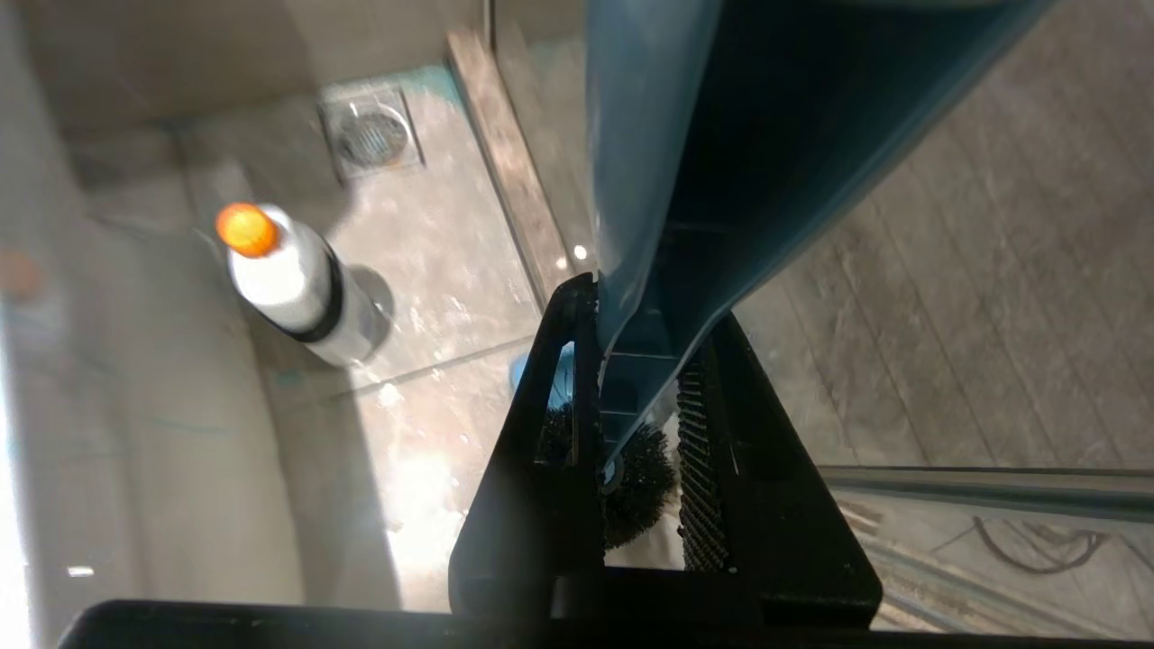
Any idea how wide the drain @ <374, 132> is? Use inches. Looks like 2.9 inches.
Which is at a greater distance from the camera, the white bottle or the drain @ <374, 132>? Probably the drain.
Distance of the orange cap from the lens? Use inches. About 13.9 inches from the camera.
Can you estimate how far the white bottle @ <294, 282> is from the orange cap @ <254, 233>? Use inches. About 1.7 inches, straight-line.
